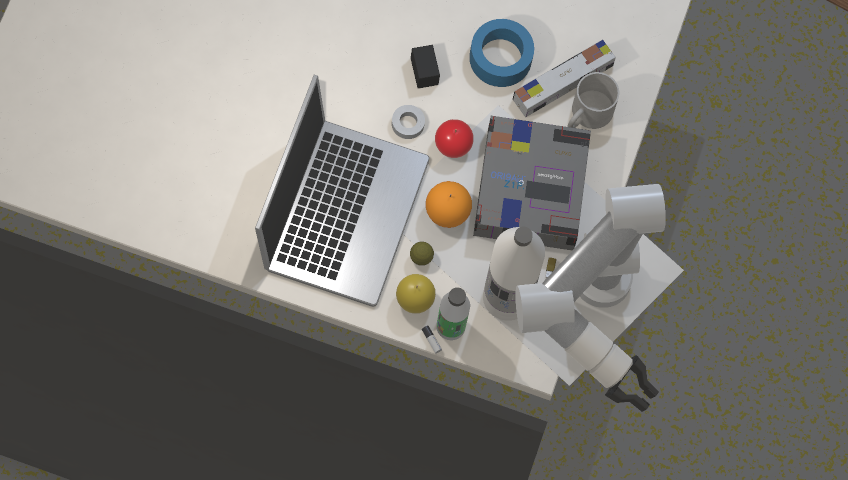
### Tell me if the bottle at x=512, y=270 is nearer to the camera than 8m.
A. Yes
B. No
A. Yes

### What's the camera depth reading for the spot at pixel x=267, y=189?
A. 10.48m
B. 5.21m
B. 5.21m

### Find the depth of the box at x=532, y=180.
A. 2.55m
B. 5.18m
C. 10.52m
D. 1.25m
B. 5.18m

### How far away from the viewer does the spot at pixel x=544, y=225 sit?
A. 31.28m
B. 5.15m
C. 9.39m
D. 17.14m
B. 5.15m

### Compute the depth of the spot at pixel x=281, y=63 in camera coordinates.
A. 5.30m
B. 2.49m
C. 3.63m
A. 5.30m

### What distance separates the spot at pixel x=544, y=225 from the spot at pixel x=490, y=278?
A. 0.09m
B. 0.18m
B. 0.18m

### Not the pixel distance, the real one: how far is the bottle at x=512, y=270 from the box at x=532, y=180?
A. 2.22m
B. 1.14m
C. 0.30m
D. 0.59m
C. 0.30m

